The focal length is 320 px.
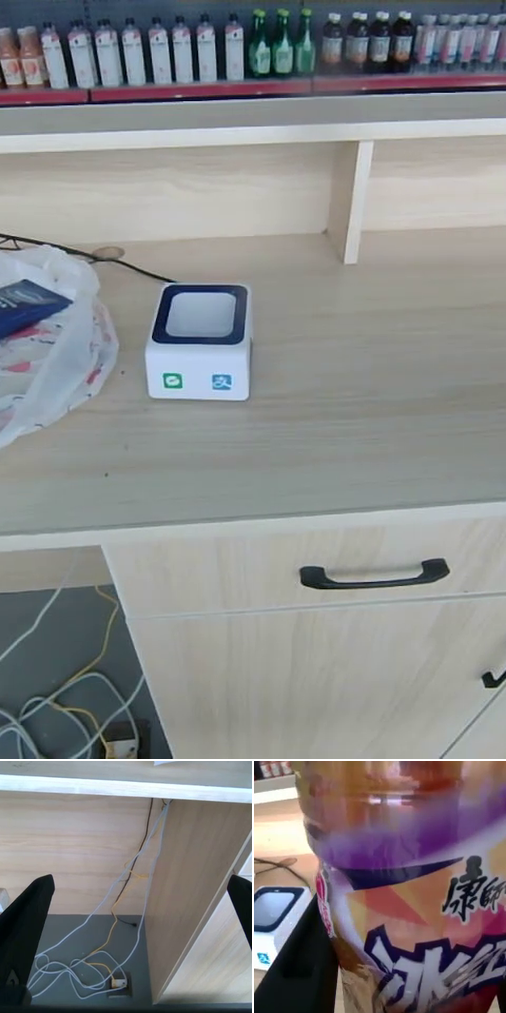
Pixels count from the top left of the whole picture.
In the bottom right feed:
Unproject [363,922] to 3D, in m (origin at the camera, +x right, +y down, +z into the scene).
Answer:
(-0.004, 0.008, 0.074)

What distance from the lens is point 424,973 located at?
77 mm

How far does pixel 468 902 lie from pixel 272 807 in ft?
2.416

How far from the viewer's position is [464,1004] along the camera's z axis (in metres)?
0.085

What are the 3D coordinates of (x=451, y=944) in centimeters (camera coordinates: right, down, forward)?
(1.6, 1.3, 7.3)

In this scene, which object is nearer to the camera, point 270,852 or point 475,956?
point 475,956

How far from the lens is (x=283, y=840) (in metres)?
0.777

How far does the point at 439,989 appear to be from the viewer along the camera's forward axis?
8.0cm

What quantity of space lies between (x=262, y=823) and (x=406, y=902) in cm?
76.4

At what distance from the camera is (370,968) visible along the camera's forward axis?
3.21 inches

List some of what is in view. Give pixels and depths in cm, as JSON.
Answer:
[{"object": "bottle", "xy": [434, 874], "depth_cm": 6.4}]

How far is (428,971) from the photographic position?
0.251 feet

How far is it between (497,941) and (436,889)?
23 mm

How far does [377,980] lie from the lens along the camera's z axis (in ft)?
0.270

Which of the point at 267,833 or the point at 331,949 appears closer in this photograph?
the point at 331,949

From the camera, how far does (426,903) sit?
67 millimetres
